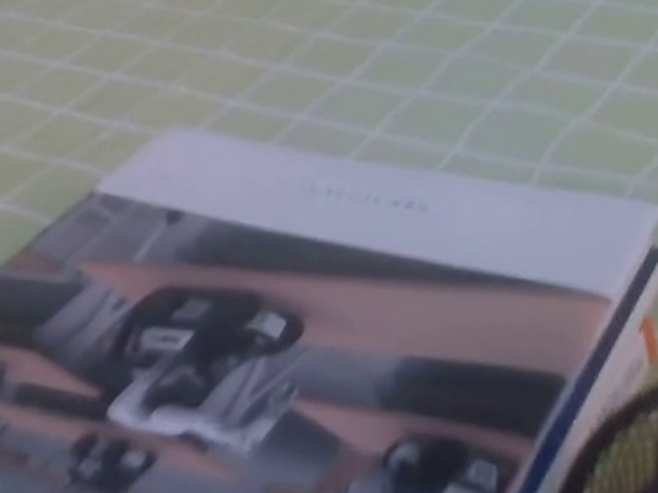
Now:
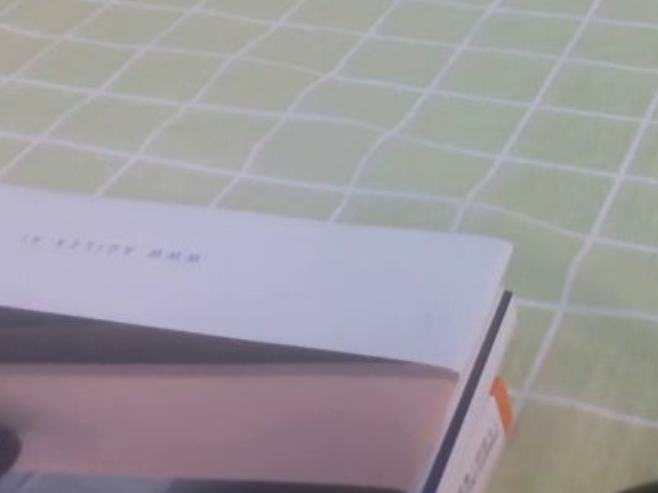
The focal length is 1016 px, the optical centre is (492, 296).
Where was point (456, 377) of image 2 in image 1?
[608, 302]
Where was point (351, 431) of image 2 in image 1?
[528, 334]
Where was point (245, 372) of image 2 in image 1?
[456, 289]
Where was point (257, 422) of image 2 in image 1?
[463, 323]
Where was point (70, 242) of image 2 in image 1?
[337, 193]
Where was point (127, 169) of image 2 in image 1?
[367, 143]
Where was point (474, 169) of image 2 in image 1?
[647, 153]
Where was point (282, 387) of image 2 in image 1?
[481, 301]
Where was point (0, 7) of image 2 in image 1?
[270, 6]
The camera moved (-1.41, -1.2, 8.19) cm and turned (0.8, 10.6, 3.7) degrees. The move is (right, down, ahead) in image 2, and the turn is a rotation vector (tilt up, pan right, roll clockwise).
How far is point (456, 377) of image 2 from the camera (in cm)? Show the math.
Same point in image 1: (608, 302)
Lens distortion: small
With the camera's turn undone = (608, 302) rotated by (-0.8, -10.6, -3.7) degrees = (420, 315)
Disparity in y = 315 - 377 = -62 px
Pixels from centre = 315 - 296 = 19 px
Depth = (focal length × move down - pixels from centre × move ahead) / disparity = (1016 × (-1.2) - 19 × 8.19) / (-62) = (-1219.2 - 155.61) / (-62) = -1374.81 / (-62) = 22.2 cm
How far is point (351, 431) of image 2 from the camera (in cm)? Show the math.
Same point in image 1: (528, 334)
Lens distortion: small
With the camera's turn undone = (528, 334) rotated by (-0.8, -10.6, -3.7) degrees = (342, 352)
Disparity in y = 352 - 431 = -79 px
Pixels from centre = 352 - 296 = 56 px
Depth = (focal length × move down - pixels from centre × move ahead) / disparity = (1016 × (-1.2) - 56 × 8.19) / (-79) = (-1219.2 - 458.64) / (-79) = -1677.84 / (-79) = 21.2 cm
